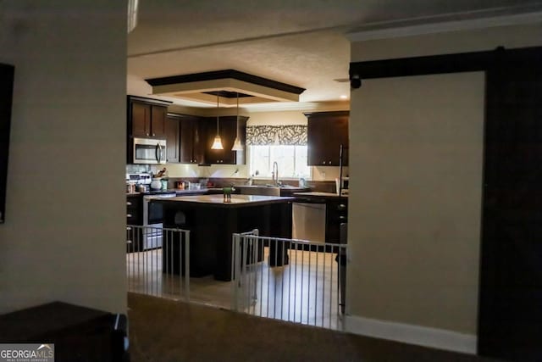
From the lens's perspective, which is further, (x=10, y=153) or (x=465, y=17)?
(x=465, y=17)

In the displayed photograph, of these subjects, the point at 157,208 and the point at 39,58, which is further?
the point at 157,208

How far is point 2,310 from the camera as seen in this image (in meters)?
2.17

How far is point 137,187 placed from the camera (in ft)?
25.8

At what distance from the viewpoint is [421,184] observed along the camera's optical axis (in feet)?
12.1

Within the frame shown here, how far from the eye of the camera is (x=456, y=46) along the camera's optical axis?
139 inches

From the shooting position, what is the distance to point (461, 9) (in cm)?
322

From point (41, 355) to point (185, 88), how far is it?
4.28m

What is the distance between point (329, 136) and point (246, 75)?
9.93 feet

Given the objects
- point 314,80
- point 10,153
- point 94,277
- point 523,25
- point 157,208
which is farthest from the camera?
point 157,208

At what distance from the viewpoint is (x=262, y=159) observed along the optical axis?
9.25 meters

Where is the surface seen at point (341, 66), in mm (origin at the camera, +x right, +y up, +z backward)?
(768, 1242, -5109)

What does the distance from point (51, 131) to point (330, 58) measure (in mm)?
3057

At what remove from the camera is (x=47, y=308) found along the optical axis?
226 cm

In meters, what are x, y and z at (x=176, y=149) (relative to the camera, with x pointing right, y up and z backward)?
(-1.74, 0.58, -8.69)

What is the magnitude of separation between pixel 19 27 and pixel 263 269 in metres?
4.65

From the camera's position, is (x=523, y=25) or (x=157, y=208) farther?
(x=157, y=208)

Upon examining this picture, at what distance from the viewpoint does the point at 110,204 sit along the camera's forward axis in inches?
105

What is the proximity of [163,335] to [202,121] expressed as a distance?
6.01 metres

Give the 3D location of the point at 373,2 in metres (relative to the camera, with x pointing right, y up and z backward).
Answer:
(0.67, 1.17, -3.08)

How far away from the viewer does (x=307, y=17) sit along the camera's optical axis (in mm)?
3412

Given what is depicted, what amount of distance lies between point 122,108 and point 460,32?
2509mm

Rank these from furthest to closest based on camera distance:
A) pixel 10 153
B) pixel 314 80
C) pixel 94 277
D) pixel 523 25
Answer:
pixel 314 80 > pixel 523 25 > pixel 94 277 > pixel 10 153
